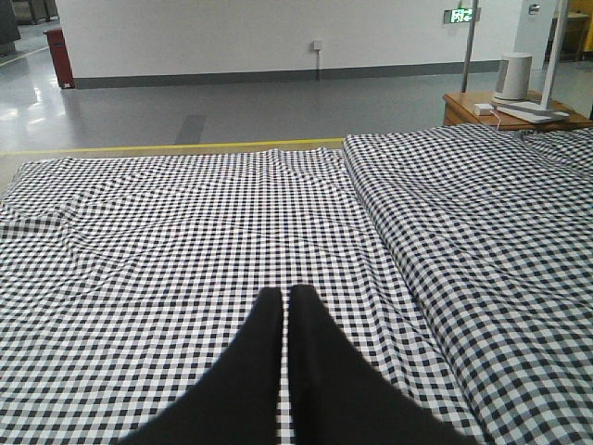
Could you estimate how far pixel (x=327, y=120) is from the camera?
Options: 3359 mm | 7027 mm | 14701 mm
3359 mm
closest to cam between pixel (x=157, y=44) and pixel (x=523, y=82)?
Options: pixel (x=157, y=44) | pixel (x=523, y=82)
pixel (x=523, y=82)
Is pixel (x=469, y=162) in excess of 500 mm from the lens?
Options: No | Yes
Yes
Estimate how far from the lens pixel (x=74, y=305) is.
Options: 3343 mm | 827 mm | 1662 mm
827 mm
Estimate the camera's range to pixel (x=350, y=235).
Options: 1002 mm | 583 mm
1002 mm
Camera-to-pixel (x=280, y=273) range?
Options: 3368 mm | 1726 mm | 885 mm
885 mm
